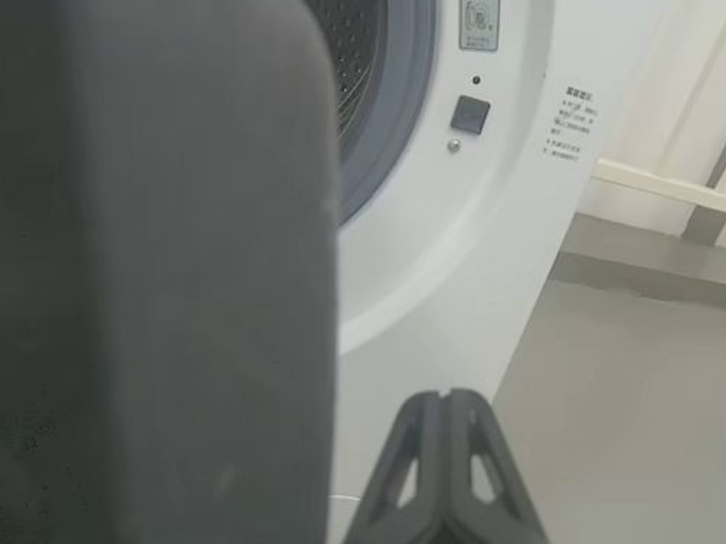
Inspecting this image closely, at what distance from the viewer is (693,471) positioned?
92.8 centimetres

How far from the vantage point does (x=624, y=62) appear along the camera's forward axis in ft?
1.37

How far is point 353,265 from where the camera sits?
19.13 inches

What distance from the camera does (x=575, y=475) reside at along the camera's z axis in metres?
0.87

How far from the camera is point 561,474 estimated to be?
0.86 metres

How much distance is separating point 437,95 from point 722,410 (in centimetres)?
89.3

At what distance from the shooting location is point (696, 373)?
1164mm

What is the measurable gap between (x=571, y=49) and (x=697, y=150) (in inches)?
45.64

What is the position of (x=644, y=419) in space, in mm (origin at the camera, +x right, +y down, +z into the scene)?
(414, 219, 1008)

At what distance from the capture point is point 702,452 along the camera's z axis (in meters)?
0.97

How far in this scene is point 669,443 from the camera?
3.181 ft

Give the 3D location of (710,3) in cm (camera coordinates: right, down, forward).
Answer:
(63.7, -49.7, 124.3)

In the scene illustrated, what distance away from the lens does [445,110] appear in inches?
17.20

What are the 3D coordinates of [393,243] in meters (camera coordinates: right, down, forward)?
(0.021, -0.019, 0.484)
